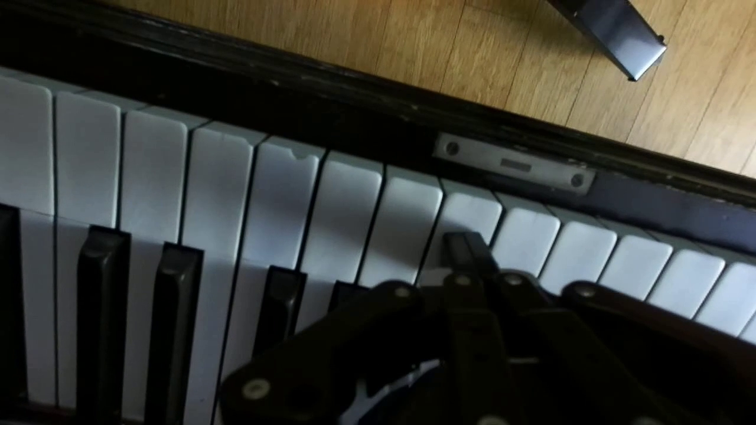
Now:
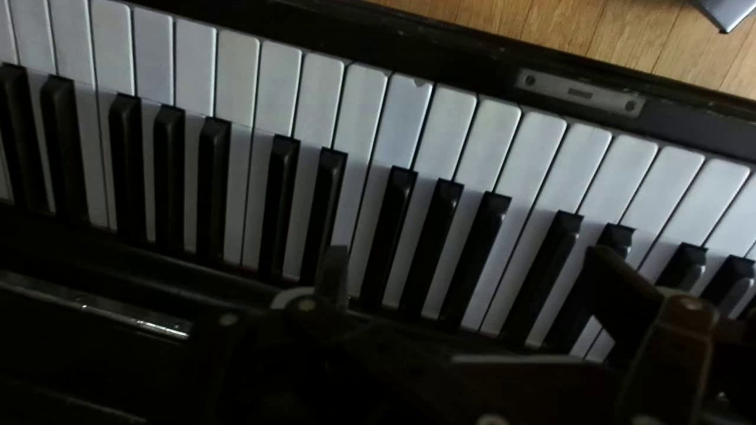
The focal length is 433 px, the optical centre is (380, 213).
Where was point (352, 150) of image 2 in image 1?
[210, 246]
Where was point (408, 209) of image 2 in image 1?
[297, 322]
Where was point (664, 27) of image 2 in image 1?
[578, 73]
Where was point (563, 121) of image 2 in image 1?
[498, 204]
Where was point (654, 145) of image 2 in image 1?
[612, 233]
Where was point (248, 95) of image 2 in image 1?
[43, 171]
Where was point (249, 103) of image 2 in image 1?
[45, 182]
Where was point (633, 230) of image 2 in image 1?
hidden
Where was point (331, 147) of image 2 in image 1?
[178, 242]
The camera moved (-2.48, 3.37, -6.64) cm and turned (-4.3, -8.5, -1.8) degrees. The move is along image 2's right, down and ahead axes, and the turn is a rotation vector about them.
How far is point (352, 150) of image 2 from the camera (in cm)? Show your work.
Match in image 1: (210, 246)
Lens distortion: small
Corrected for the turn = (210, 246) rotated by (4.3, 8.5, 1.8) degrees = (280, 209)
Shift in x = 280 - 352 = -72 px
Pixels from centre = 280 - 380 = -100 px
Depth = (focal length × move right - pixels from centre × move ahead) / shift = (433 × (-2.48) - (-100) × (-6.64)) / (-72) = (-1073.84 - 664) / (-72) = -1737.84 / (-72) = 24.1 cm
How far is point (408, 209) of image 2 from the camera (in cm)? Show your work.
Match in image 1: (297, 322)
Lens distortion: small
Corrected for the turn = (297, 322) rotated by (4.3, 8.5, 1.8) degrees = (360, 285)
Shift in y = 285 - 209 = 76 px
Pixels from centre = 285 - 213 = 72 px
Depth = (focal length × move down - pixels from centre × move ahead) / shift = (433 × 3.37 - 72 × (-6.64)) / 76 = (1459.21 - (-478.08)) / 76 = 1937.29 / 76 = 25.5 cm
